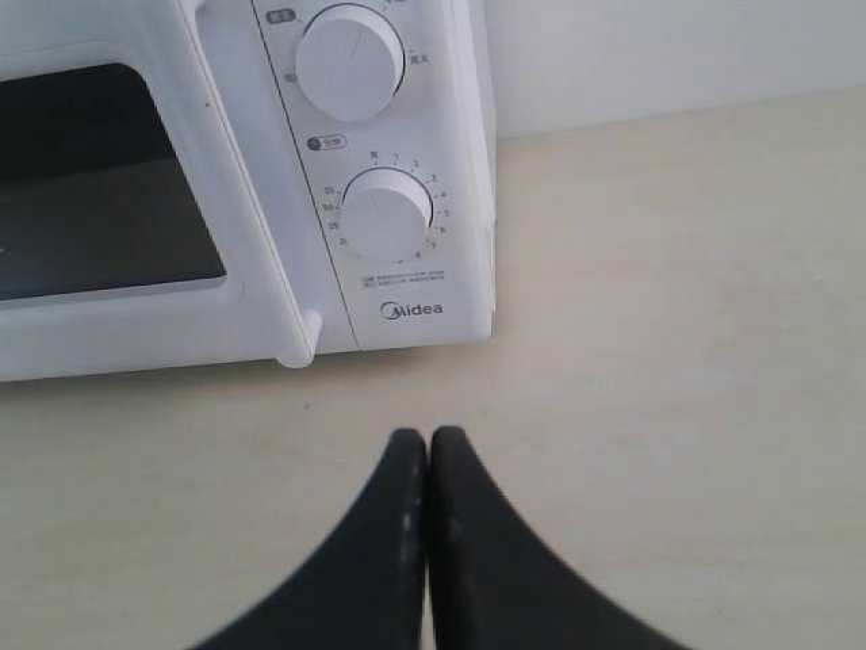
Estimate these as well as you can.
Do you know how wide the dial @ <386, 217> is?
About 4.3 cm across.

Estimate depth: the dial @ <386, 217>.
About 32.8 cm from the camera.

